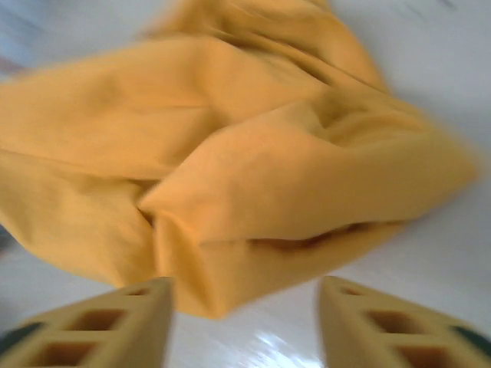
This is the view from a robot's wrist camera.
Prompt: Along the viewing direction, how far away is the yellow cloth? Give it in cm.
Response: about 23.4 centimeters

